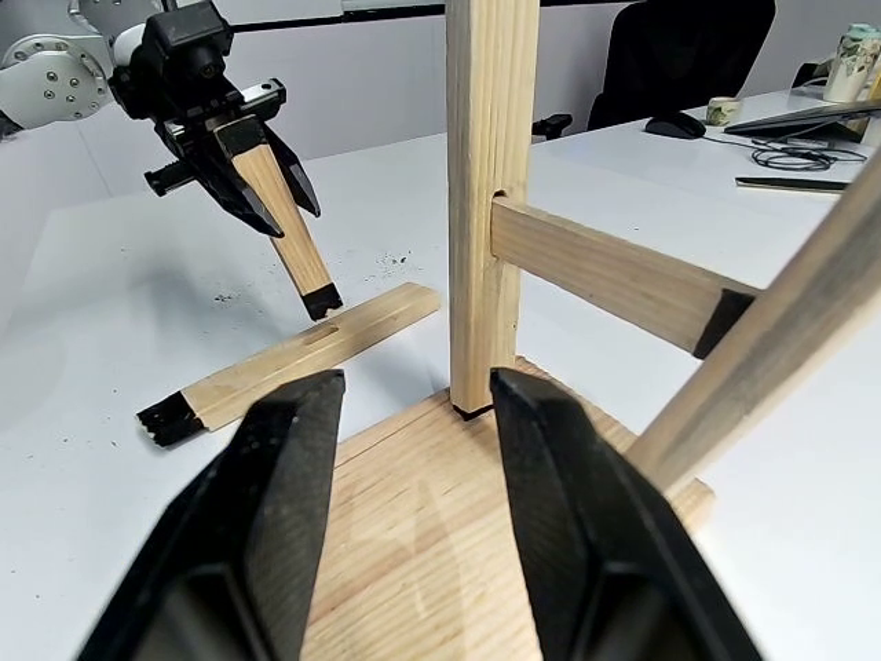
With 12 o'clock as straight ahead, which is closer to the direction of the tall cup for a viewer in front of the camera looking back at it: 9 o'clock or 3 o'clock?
9 o'clock.

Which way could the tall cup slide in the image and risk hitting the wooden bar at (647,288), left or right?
Left.

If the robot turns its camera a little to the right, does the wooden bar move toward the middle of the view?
Yes.

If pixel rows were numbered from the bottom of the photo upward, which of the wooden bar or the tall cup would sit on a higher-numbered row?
The tall cup.

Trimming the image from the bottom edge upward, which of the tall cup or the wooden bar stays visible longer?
The tall cup.

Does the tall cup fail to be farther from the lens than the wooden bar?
No.

